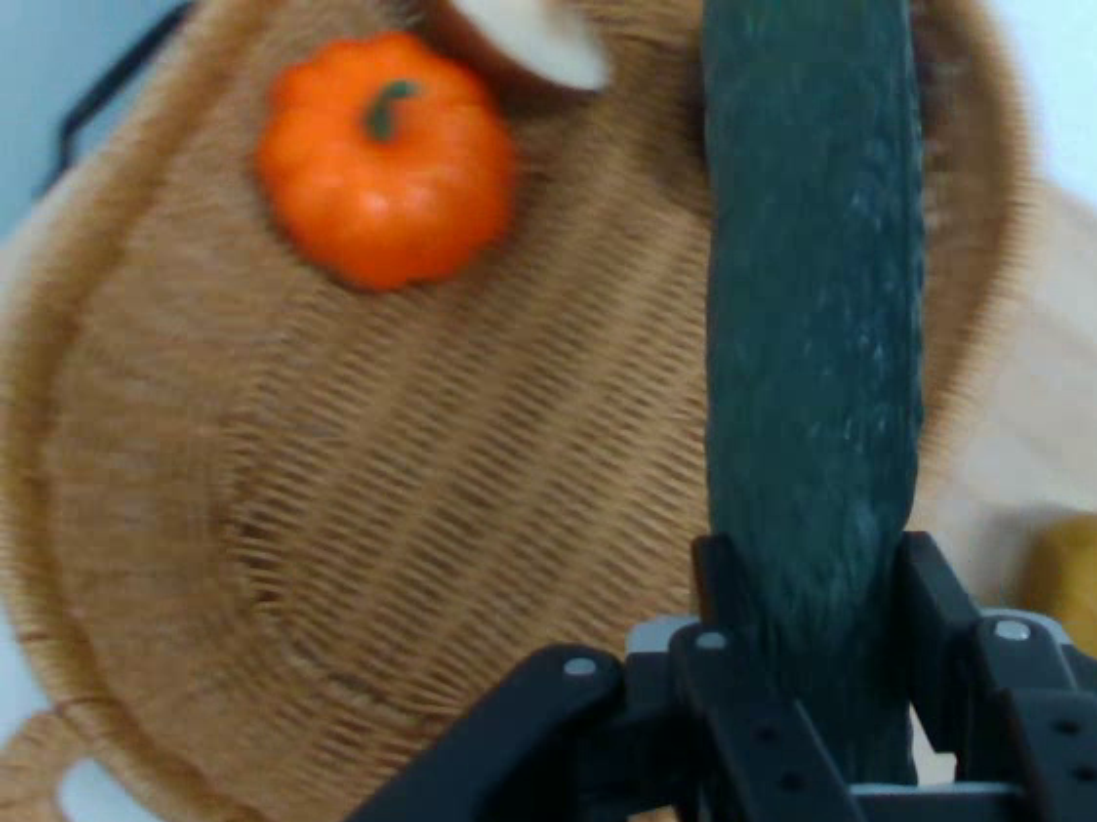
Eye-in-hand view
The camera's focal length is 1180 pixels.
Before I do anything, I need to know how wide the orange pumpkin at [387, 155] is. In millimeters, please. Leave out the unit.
83
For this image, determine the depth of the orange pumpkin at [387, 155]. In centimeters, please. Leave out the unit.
38.7
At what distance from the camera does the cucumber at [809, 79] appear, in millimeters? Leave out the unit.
182
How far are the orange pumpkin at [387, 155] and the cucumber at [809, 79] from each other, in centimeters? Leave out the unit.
23.5
